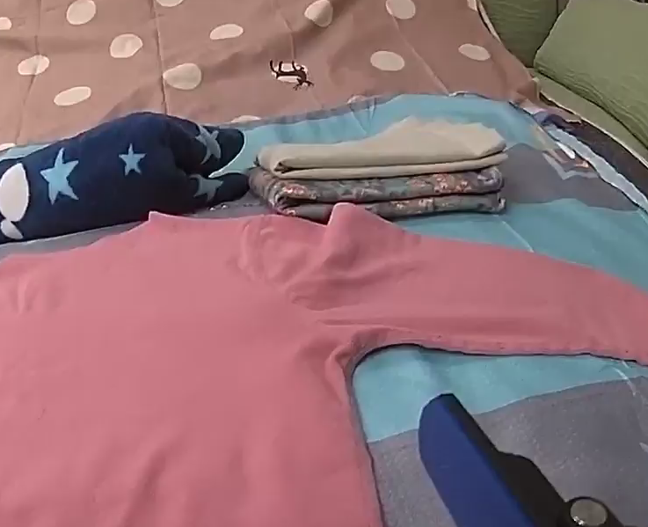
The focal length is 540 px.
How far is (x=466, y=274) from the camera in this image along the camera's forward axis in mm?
399

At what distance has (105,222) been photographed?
0.514m

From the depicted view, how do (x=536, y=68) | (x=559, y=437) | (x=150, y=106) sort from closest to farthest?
(x=559, y=437) < (x=150, y=106) < (x=536, y=68)

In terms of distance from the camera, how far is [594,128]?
2.808 feet

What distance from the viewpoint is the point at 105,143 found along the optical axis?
1.612 feet

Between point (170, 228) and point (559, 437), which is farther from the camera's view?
point (170, 228)

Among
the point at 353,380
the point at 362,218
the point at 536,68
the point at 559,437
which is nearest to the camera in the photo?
the point at 559,437

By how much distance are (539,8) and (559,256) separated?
111.1 cm

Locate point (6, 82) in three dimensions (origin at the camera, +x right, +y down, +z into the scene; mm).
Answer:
(-619, -367, 901)

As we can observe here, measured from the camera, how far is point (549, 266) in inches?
16.45

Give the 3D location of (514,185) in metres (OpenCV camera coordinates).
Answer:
(0.215, -0.083, 0.573)

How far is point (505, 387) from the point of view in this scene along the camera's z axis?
1.017 feet

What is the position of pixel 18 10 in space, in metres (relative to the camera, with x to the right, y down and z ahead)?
(-0.669, -0.586, 0.988)

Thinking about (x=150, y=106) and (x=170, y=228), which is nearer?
(x=170, y=228)

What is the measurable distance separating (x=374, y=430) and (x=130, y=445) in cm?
13.2

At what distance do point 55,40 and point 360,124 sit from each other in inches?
26.79

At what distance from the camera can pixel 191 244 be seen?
428 mm

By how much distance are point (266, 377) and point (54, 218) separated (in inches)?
13.58

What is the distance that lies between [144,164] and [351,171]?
191 millimetres

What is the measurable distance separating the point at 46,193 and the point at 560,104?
101.1 centimetres

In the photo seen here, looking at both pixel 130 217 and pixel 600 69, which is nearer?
pixel 130 217

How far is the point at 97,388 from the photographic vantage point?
0.301m

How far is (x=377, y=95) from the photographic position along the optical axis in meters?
0.908
